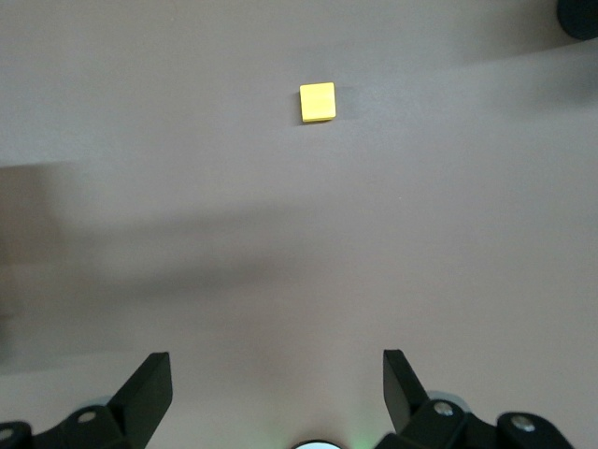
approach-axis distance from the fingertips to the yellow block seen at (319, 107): 15.1 in
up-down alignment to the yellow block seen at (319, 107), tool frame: up by 7.4 in
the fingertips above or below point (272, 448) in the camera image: above
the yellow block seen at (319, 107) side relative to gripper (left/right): right
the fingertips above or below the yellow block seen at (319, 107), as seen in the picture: below
